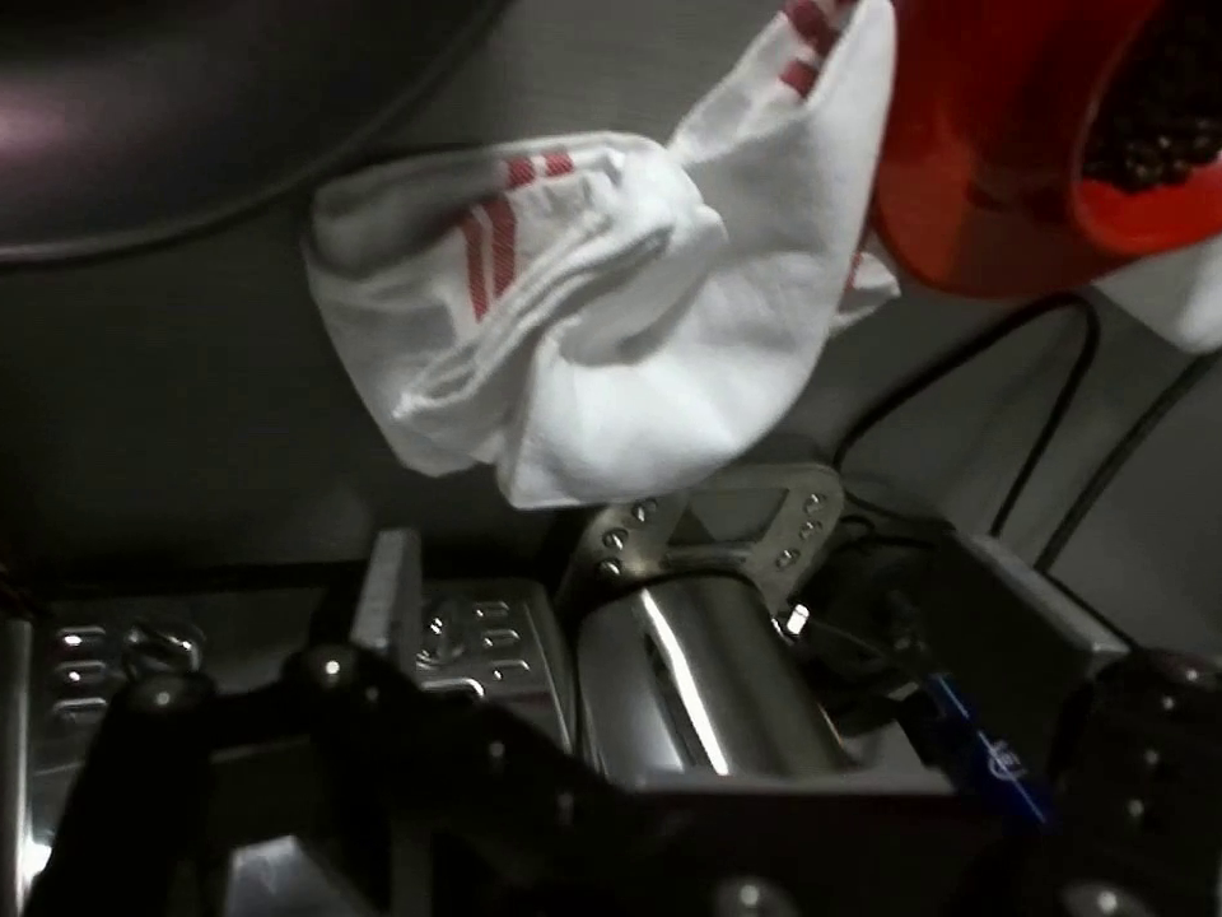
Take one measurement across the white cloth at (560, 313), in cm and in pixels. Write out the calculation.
Real span ≈ 19.9 cm
Endpoints: (361, 393), (868, 191)
Apparent span = √((868 − 361)² + (393 − 191)²) = 546 px
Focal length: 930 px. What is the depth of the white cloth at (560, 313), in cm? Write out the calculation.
Depth = focal length × real span / apparent span = 930 × 19.9 / 546 = 33.9 cm
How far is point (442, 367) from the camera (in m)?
0.351
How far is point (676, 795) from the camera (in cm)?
10.2
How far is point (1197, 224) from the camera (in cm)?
39.7
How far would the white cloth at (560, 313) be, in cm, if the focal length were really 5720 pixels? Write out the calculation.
Depth = focal length × real span / apparent span = 5720 × 19.9 / 546 = 208.5 cm
